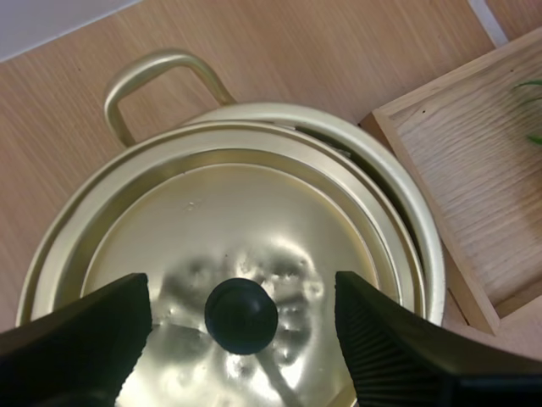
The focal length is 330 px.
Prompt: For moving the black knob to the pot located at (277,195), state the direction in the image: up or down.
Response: up

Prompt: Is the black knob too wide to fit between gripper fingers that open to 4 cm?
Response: no

